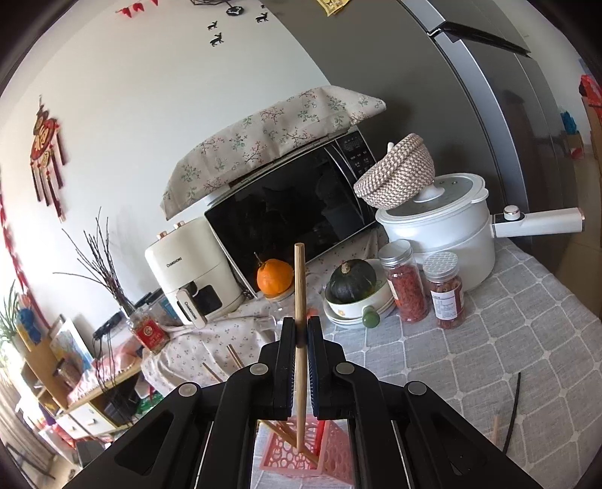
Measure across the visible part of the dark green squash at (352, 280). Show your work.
Real size ≈ 10.6 cm
Edge pixels: (326, 287), (376, 275)
Size in pixels = √((376 − 326)² + (287 − 275)²) = 51 px
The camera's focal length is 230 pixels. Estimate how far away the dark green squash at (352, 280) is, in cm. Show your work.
Distance from the camera = focal length × real size ÷ size in pixels = 230 × 10.6 ÷ 51 = 47.8 cm
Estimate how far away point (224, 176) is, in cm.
46.1
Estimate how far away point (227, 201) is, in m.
0.51
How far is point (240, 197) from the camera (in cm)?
51.0
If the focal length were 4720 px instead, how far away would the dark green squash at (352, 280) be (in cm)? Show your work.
Distance from the camera = focal length × real size ÷ size in pixels = 4720 × 10.6 ÷ 51 = 981.0 cm
